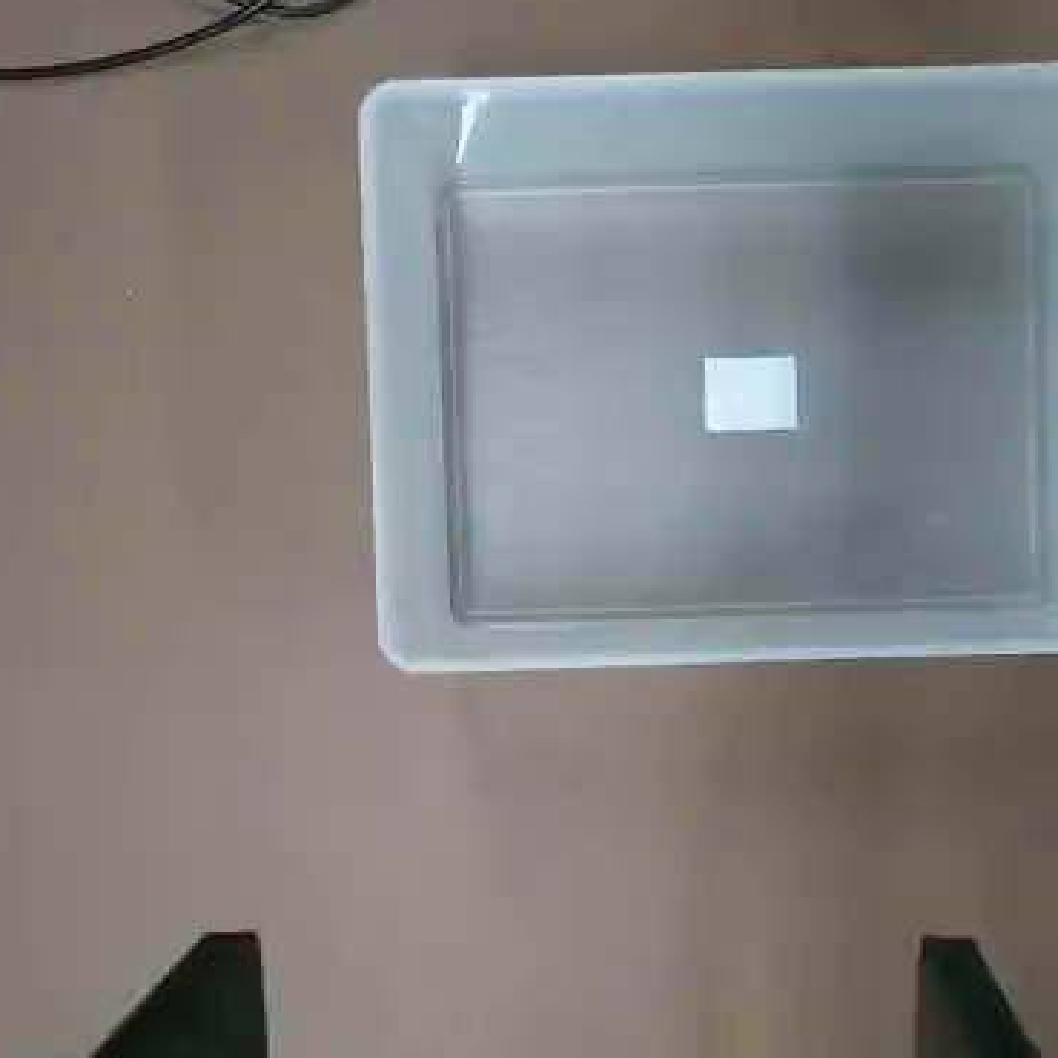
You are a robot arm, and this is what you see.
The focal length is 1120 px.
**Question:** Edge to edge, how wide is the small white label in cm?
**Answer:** 4.6 cm

